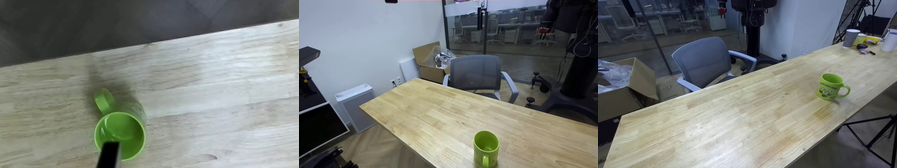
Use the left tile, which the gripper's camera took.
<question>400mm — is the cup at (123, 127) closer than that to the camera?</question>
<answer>no</answer>
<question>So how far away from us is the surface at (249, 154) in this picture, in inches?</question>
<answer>Roughly 27.7in.</answer>
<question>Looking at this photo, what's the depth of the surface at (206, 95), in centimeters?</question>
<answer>68.0cm or so.</answer>
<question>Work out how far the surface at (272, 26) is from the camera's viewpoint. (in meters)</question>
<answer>0.651m or so.</answer>
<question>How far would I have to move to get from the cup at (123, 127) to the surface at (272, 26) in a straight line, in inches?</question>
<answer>Around 12.7in.</answer>
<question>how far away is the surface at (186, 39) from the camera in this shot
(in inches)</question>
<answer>26.0in, roughly.</answer>
